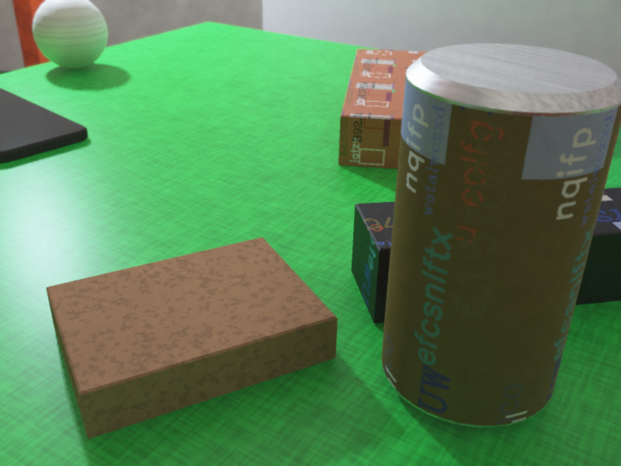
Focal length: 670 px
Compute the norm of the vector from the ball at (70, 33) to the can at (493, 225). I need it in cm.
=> Just about 52 cm.
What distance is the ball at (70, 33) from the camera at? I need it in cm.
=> Maybe 60 cm.
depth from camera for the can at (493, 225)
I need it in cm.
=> That's 20 cm.
